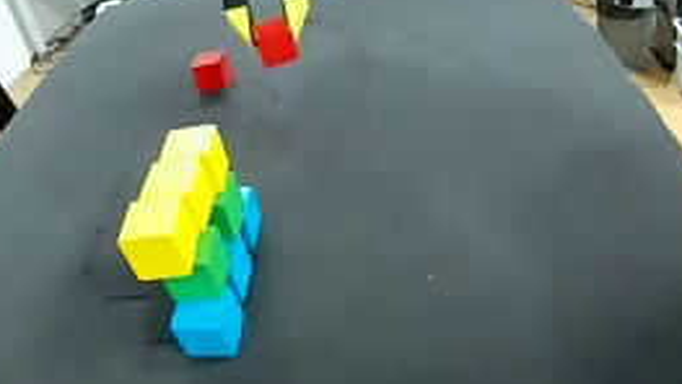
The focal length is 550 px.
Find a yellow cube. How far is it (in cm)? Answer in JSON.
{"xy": [154, 237], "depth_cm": 26.2}
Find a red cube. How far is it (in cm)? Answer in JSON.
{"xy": [213, 68], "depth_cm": 52.4}
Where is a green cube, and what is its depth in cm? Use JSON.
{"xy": [206, 284], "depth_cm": 29.1}
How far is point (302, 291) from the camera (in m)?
0.333
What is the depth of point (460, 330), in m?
0.290
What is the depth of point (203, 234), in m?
0.296
